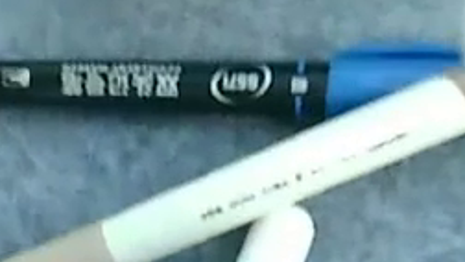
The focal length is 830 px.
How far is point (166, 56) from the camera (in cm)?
17.3
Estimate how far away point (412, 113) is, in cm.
14.2
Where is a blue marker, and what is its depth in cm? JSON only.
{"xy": [296, 91], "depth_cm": 15.4}
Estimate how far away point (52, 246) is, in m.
0.156
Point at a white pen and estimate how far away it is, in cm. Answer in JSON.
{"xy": [430, 113], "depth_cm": 14.1}
